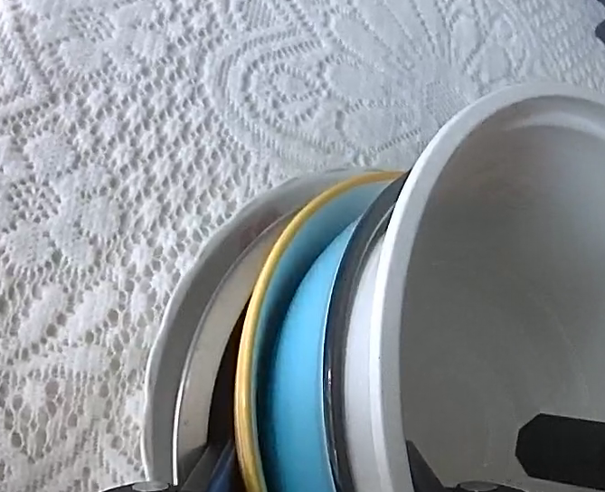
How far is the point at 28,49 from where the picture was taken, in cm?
About 22.2 cm.
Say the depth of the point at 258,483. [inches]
About 4.7 in.
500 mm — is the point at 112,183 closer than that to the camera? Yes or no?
Yes.
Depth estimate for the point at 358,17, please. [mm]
About 321 mm.
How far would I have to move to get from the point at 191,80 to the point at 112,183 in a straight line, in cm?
About 5.7 cm.
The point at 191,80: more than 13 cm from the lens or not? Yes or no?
Yes.
